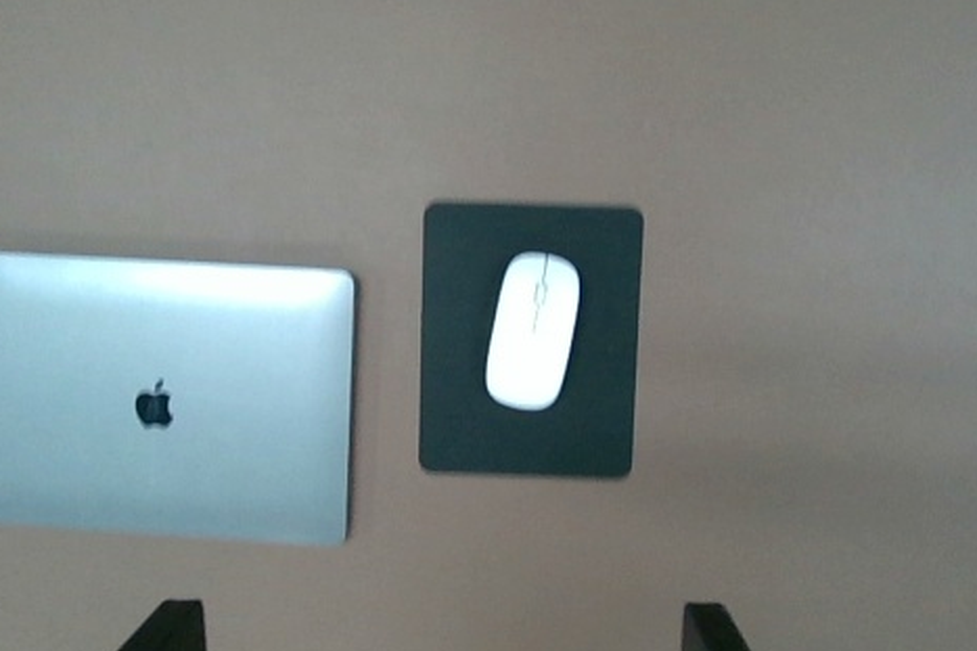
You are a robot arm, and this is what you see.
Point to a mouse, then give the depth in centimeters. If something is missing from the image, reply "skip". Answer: <534, 331>, 59.5 centimetres
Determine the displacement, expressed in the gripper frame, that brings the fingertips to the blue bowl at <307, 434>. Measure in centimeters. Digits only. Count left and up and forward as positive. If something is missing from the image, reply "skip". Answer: skip
